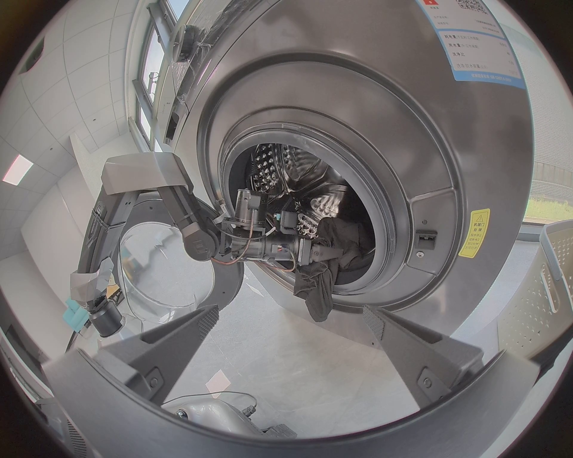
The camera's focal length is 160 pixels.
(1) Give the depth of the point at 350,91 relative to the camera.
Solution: approx. 8.9 cm
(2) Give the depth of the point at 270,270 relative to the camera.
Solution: approx. 43.9 cm
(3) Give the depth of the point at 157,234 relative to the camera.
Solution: approx. 32.1 cm
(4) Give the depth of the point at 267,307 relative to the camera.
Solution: approx. 70.0 cm
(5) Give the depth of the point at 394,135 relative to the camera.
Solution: approx. 9.3 cm
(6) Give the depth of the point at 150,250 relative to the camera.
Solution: approx. 32.4 cm
